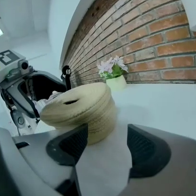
The point at (113,137) and the box at pixel (94,118): which is further from the camera? Answer in a sentence.

My answer is the point at (113,137).

The point at (98,123) and the point at (78,42): which is further from the camera? Answer in a sentence.

My answer is the point at (78,42).

The point at (69,73) and the point at (157,33): which is further from the camera? Answer in a sentence.

My answer is the point at (69,73).

The point at (129,79) and the point at (86,49): which is further from the camera? Answer in a sentence.

My answer is the point at (86,49).

The point at (129,79) is how far from the box at pixel (94,118)? No need to be exact. Tell me briefly.

Close to 17 inches.

What is the Euclidean distance between the point at (69,73) and the point at (157,33)? No need to be exact. Tell me briefly.

Roughly 52 inches in a straight line.

how far the point at (78,42) from the point at (113,137)
No need to be exact. Tell me briefly.

About 41 inches apart.

